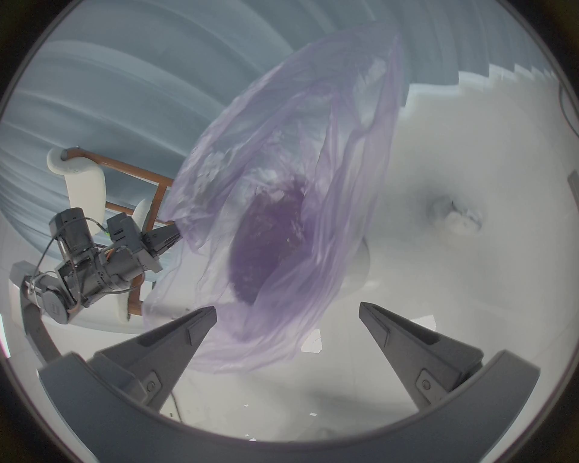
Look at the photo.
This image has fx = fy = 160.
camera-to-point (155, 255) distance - 0.235 m
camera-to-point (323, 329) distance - 0.357 m
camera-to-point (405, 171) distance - 0.307 m
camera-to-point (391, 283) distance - 0.284 m
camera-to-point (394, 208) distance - 0.313 m
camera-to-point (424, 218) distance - 0.265 m
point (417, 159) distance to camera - 0.289 m
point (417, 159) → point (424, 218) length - 0.149 m
